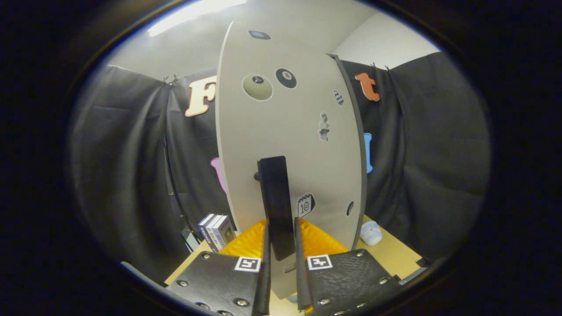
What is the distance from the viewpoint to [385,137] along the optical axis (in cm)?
81.5

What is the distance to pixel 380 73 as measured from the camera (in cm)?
74.0

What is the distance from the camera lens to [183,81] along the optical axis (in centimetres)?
68.8

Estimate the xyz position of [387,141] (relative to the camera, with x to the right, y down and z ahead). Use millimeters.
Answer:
(727, -180, 818)

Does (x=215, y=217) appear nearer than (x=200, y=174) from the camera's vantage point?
Yes

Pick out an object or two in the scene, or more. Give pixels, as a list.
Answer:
- wooden table [395,254]
- black vertical handle [273,184]
- pale cabinet door [298,131]

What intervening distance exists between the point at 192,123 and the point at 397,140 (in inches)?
55.89

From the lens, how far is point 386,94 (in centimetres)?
76.5

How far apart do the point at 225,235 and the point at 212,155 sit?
1.685 feet

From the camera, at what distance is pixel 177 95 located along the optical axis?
0.70 meters

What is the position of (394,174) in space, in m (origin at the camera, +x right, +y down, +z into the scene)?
(0.833, 0.096, 0.850)

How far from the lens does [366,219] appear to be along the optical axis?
824 mm

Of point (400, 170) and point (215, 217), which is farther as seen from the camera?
point (400, 170)

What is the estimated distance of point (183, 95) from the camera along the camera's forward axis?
70.6 centimetres

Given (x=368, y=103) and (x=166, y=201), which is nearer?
(x=166, y=201)

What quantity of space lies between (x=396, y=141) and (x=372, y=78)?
580 millimetres

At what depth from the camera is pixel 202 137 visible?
751mm

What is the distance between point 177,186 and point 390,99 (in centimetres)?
169.2
